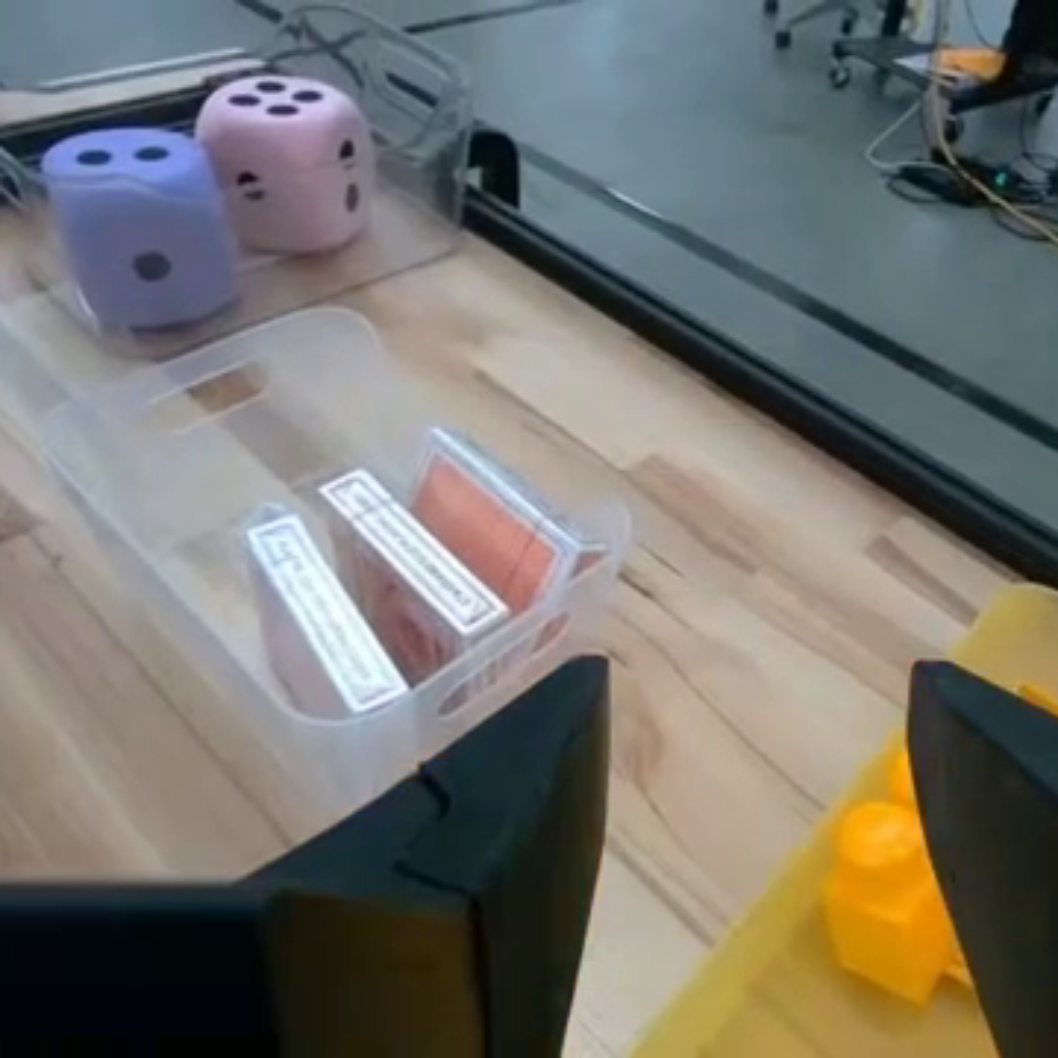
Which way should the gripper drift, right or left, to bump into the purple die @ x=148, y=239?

left

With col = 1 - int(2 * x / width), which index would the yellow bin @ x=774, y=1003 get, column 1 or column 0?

column 0

